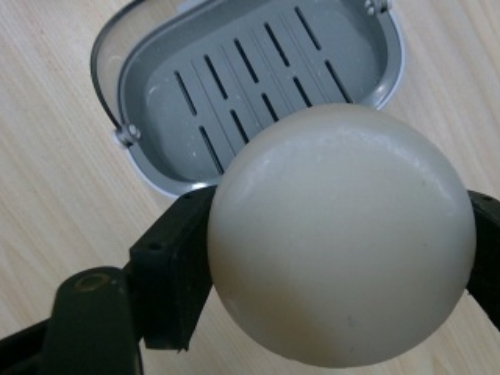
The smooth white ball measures 2.5 in across.
